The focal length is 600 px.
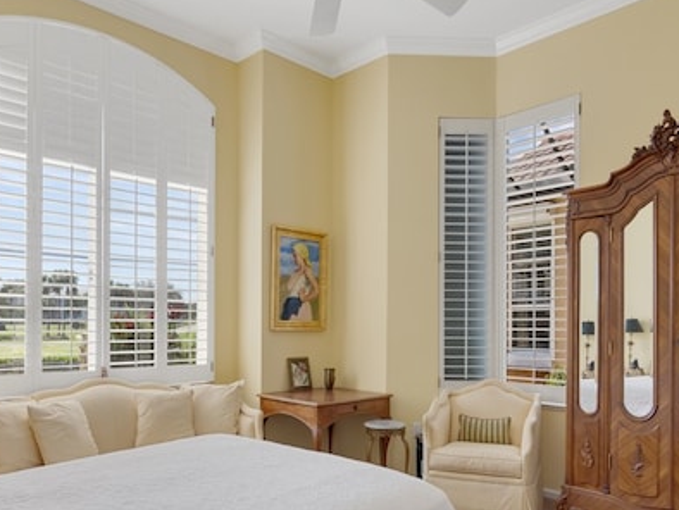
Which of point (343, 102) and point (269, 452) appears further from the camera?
point (343, 102)

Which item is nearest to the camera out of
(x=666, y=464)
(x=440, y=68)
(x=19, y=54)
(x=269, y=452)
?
(x=269, y=452)

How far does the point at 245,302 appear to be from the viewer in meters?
4.92

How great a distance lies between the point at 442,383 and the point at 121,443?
2353 millimetres

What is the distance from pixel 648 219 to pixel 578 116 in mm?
1255

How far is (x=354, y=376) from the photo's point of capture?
16.4 feet

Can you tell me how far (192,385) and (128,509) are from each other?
2.73m

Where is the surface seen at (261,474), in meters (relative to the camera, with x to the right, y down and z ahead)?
(-0.28, 0.78, 2.09)

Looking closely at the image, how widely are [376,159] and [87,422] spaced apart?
114 inches

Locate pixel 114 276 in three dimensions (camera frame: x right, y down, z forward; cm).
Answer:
(-154, 16, 429)

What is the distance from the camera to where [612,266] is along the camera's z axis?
11.4 ft

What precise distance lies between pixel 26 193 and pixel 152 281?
3.17ft

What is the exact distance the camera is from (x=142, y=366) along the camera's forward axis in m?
4.35

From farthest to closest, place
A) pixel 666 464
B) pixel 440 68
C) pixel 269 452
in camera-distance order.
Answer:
pixel 440 68
pixel 666 464
pixel 269 452

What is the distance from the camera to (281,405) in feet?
14.6

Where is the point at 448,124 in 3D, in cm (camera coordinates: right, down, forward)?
(88, -102, 487)

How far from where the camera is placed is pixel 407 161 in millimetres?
4875

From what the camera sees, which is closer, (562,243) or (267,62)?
(562,243)

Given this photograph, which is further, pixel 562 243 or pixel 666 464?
pixel 562 243

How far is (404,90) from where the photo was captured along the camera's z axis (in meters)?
4.93

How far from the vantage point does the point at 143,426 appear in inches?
152

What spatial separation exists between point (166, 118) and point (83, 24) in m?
0.76

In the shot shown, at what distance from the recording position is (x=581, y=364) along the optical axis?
11.8 ft
